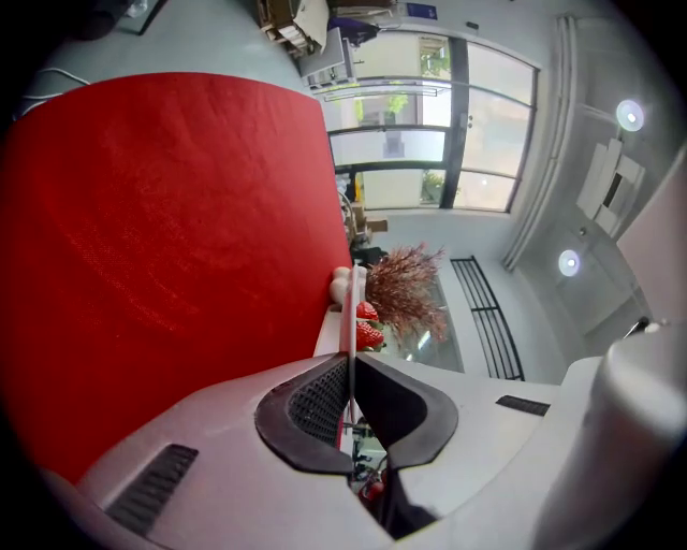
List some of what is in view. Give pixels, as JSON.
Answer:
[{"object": "strawberries", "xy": [367, 327]}]

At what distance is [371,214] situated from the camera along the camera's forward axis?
336.3 cm

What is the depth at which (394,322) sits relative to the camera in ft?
1.105

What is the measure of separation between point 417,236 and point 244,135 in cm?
396.1

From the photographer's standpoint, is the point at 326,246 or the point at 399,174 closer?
the point at 326,246

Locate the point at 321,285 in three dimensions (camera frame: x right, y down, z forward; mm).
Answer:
(-50, 23, 308)

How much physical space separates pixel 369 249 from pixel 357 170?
1683 millimetres

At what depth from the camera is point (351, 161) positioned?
2.875m

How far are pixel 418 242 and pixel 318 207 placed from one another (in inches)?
152.72

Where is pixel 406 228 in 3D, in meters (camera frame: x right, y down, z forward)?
(1.314, -1.008, 3.461)

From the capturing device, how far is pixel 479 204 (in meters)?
3.121

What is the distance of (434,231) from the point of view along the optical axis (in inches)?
135.37

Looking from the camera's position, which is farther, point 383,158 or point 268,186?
point 383,158

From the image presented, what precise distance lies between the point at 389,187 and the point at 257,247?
368.6cm

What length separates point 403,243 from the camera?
3.780 metres

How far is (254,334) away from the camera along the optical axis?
0.439 ft

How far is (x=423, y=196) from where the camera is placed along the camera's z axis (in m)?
3.237

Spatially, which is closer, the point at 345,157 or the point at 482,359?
the point at 482,359
